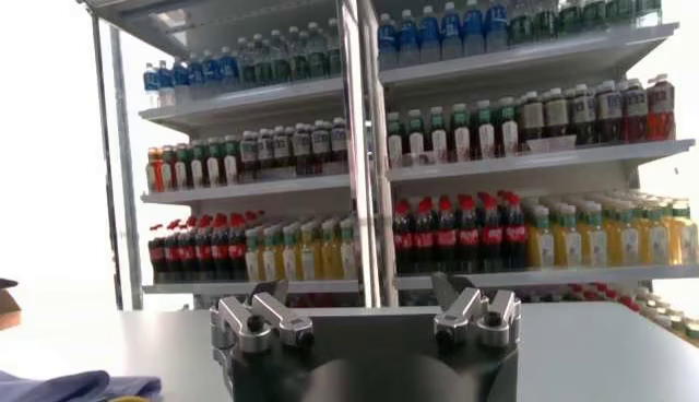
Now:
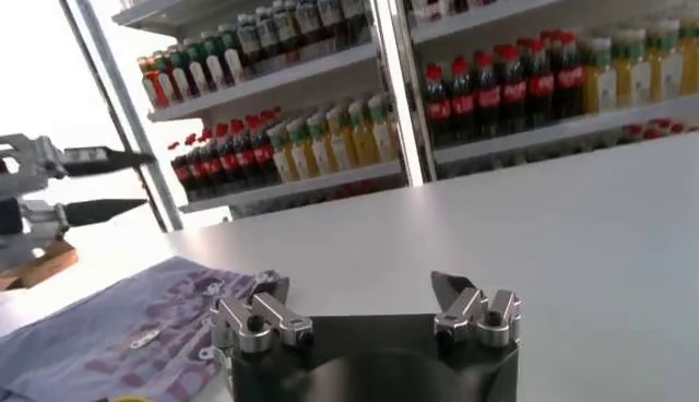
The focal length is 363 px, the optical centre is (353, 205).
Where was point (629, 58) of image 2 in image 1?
[564, 226]
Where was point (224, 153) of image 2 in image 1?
[201, 243]
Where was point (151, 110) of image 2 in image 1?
[145, 192]
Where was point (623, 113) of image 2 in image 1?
[561, 272]
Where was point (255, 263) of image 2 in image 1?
[185, 356]
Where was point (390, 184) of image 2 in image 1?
[349, 301]
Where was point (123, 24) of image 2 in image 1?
[147, 118]
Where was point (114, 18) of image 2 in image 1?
[140, 112]
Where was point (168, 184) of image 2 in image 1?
[141, 261]
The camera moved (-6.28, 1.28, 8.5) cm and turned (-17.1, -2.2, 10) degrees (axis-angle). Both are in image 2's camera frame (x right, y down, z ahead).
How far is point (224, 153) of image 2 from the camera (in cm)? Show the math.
Same point in image 1: (201, 243)
Lens distortion: small
Corrected for the turn = (201, 243) rotated by (17.1, 2.2, -10) degrees = (216, 159)
Disparity in x = 216 - 224 = -8 px, too small to triangulate
Estimated depth ≈ 128.8 cm
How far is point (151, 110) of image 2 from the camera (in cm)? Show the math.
Same point in image 1: (145, 192)
Lens distortion: small
Corrected for the turn = (145, 192) rotated by (17.1, 2.2, -10) degrees = (146, 118)
Disparity in y = 118 - 110 = 8 px, too small to triangulate
Estimated depth ≈ 134.6 cm
